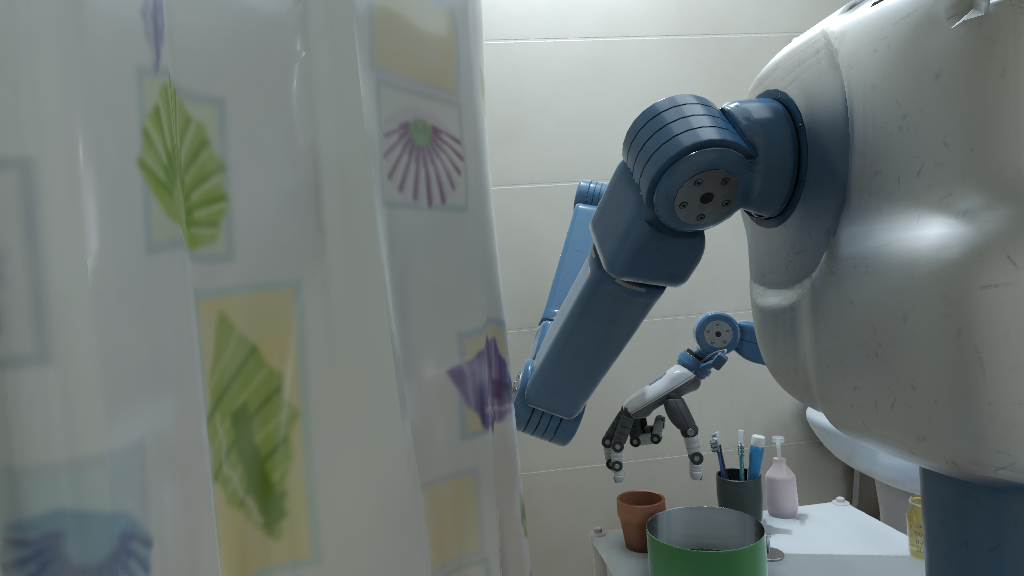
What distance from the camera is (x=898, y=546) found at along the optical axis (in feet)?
3.85

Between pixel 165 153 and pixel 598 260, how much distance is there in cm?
46.3

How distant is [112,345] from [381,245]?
0.818 ft

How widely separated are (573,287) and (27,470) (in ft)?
2.02

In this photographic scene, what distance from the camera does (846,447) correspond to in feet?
4.61

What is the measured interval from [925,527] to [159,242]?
644 millimetres

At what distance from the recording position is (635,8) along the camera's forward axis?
1543 millimetres

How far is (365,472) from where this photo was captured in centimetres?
58.5

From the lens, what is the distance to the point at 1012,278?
1.342ft

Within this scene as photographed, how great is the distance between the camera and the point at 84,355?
0.38 metres

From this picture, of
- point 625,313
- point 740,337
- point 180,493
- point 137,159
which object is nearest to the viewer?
point 137,159

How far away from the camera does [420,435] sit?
695mm

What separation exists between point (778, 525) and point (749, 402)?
0.36 metres

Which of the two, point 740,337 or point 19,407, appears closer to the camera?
point 19,407

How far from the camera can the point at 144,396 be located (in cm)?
42.2

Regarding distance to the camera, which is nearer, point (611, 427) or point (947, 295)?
point (947, 295)

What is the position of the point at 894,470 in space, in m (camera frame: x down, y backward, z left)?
(0.365, -1.296, -0.764)

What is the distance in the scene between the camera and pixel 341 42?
0.59m

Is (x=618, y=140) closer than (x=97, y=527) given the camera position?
No

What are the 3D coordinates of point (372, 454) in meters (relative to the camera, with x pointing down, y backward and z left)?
(0.151, -0.589, 0.127)

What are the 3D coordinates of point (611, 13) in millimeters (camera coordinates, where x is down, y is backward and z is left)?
(-650, -1536, -236)

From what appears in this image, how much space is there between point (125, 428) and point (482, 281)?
421 mm

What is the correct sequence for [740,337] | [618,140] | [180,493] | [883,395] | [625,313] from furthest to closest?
[618,140] > [740,337] > [625,313] > [883,395] > [180,493]
